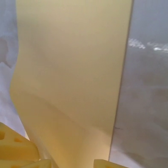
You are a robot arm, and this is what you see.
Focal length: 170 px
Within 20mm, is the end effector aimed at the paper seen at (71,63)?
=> No
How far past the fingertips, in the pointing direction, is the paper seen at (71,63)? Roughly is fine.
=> 40mm
